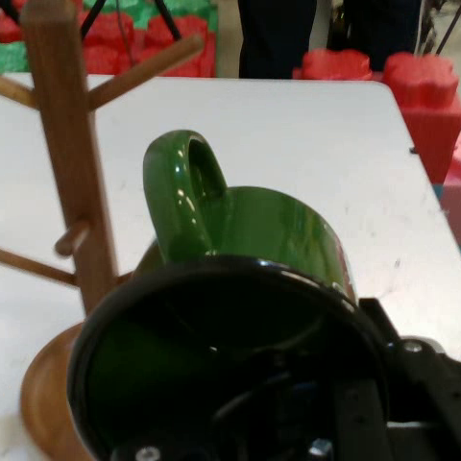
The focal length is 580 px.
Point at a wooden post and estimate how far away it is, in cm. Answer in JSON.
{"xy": [49, 21], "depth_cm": 24.8}
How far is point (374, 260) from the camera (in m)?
0.603
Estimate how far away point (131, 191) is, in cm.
68.4
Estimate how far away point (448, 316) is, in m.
0.549
